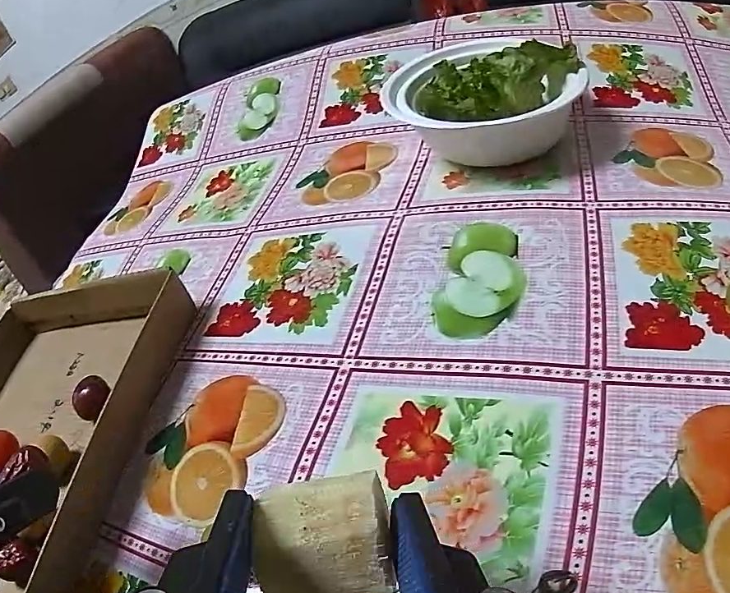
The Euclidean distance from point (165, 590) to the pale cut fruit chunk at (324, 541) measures 1.6 inches.
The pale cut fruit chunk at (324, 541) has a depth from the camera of 4.1 inches.
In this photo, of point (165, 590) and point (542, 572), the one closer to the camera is point (165, 590).
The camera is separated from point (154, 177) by 20.6 inches.
